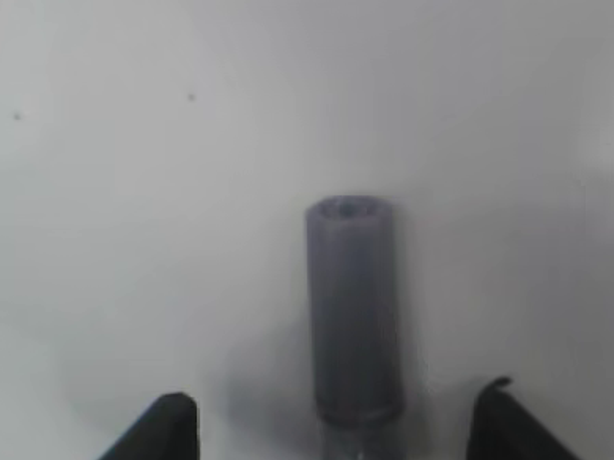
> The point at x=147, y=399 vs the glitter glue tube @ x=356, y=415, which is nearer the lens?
glitter glue tube @ x=356, y=415
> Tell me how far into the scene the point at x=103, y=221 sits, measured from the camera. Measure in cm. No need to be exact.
12
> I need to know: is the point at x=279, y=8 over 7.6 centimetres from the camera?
yes
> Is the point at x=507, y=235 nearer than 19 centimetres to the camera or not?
yes
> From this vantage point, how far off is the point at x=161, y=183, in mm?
118
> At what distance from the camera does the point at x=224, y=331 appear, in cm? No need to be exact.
12
